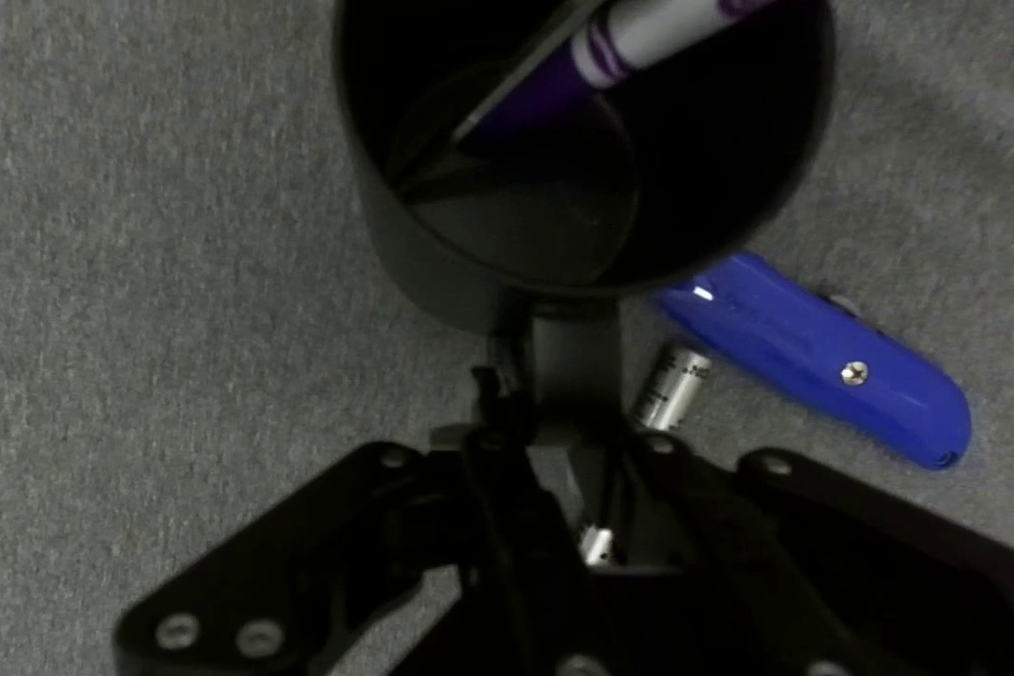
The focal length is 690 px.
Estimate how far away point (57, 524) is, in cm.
25.4
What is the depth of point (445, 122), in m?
0.19
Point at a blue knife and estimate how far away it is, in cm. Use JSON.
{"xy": [821, 362], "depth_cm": 22.1}
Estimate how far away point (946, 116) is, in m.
0.22
